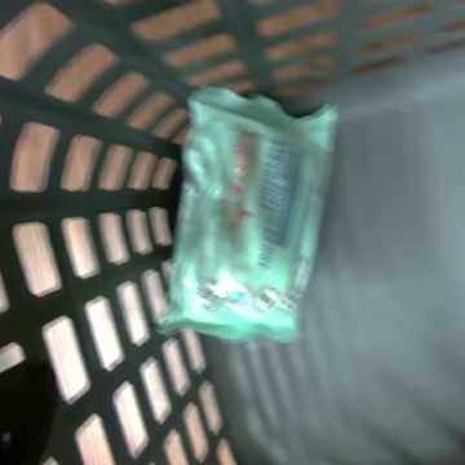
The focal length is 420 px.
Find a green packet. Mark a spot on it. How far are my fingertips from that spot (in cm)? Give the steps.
Where the fingertips would meet: pixel (265, 382), depth: about 9.5 cm
Green packet: pixel (258, 150), depth: about 20.0 cm
Ahead = object depth - fingertip depth = 20.0 - 9.5 = 10.5 cm
Right of the fingertips: about -0.4 cm
Down from the fingertips: about -7.3 cm
Total distance = sqrt(ahead^2 + right^2 + down^2) = sqrt(10.5^2 + (-0.4)^2 + (-7.3)^2) = 12.8 cm
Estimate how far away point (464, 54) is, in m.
0.216
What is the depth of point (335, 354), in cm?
25.1
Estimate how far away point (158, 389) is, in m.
0.183
